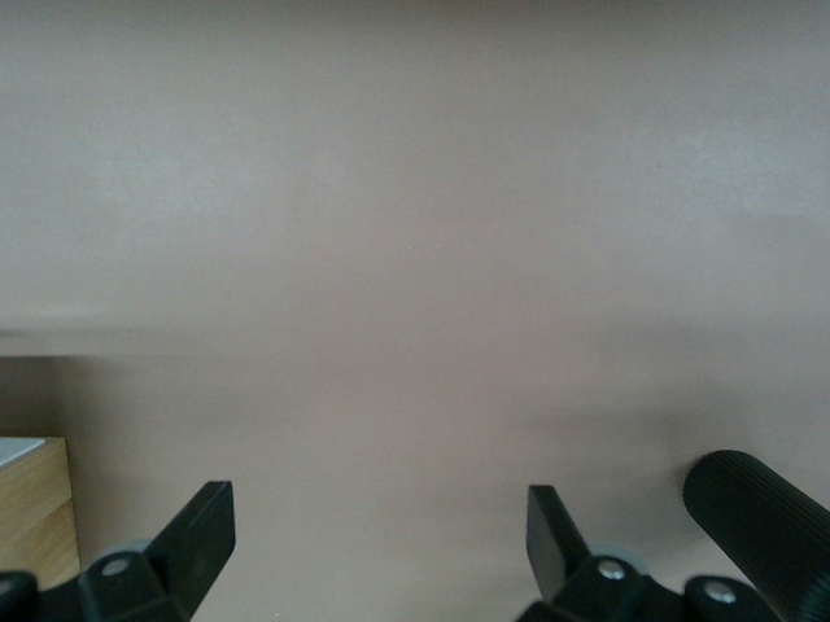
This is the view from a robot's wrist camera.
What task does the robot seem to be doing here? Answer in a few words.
Unclear; the gripper is open and empty
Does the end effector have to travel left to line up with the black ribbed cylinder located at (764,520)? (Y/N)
N.
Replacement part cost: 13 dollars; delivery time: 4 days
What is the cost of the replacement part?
The replacement part costs 13 dollars.
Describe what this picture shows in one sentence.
An open black gripper is seen over a plain greyish-beige surface, with a ribbed black cylinder at the lower right and part of a wooden object at the lower left.
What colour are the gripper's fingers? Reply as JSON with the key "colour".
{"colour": "black"}
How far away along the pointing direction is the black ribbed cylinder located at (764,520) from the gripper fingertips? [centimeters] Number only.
25.1
